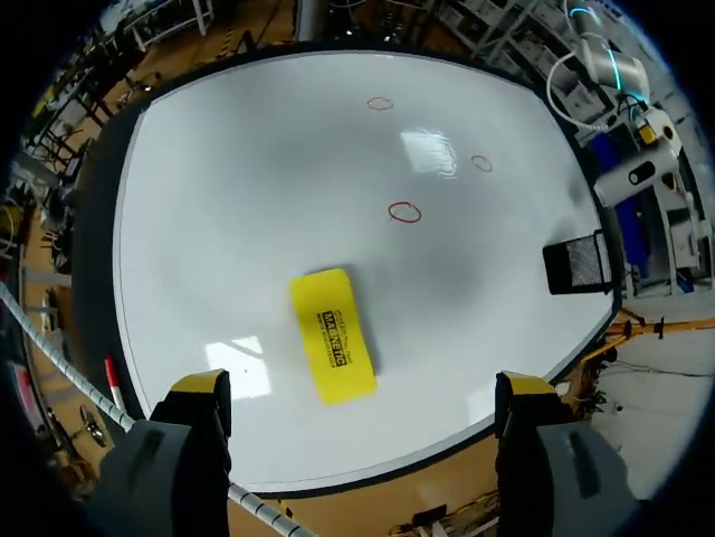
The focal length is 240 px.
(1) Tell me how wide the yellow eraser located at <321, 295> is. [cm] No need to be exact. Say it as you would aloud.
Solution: Five centimetres.
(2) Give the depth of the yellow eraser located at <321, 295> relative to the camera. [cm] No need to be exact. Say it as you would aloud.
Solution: Eighteen centimetres.
